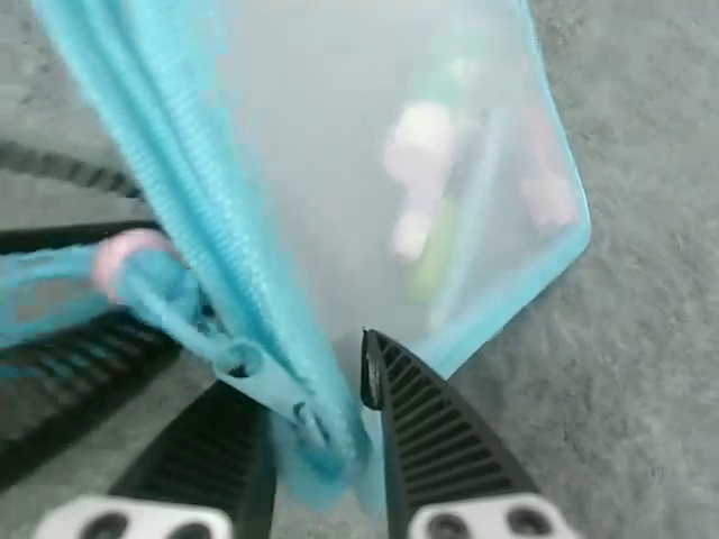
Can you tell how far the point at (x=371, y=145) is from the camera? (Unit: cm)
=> Looks like 18.3 centimetres.
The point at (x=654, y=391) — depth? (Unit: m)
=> 0.240 metres.
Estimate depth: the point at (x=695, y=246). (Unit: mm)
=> 258 millimetres from the camera.
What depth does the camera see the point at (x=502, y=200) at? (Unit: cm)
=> Maybe 22.3 centimetres.
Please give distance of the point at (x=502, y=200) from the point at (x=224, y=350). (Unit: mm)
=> About 159 millimetres, straight-line.
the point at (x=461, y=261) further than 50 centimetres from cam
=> No.
